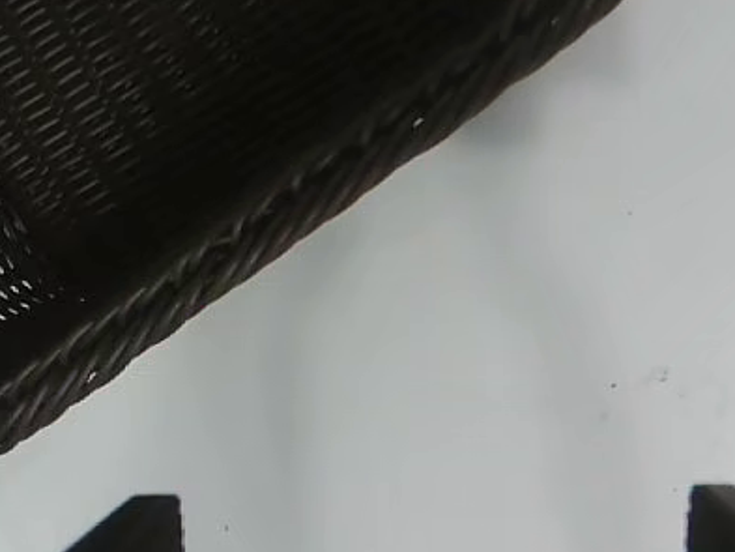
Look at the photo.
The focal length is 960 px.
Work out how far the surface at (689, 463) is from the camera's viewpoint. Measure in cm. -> 31.4 cm.
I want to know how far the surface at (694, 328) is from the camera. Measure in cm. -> I'd estimate 31.2 cm.
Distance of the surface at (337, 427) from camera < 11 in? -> No.
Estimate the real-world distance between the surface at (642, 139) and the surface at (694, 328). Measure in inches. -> approx 2.5 in
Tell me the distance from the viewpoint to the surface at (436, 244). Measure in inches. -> I'd say 13.2 in.
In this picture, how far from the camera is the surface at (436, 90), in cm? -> Its depth is about 23.5 cm.
